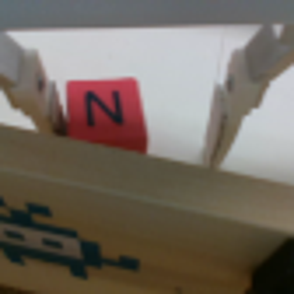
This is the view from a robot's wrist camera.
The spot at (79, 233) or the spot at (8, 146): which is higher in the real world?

The spot at (8, 146).

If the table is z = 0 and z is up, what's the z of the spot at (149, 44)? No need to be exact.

0.00 m.

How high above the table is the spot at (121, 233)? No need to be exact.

0.04 m.

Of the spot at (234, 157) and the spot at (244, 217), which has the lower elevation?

The spot at (234, 157).

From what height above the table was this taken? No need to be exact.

0.16 m.

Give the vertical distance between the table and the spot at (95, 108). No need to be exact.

0.03 m.

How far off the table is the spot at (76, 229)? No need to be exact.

0.03 m.

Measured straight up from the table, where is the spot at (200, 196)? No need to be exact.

0.07 m.

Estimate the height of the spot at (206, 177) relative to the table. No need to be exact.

0.07 m.

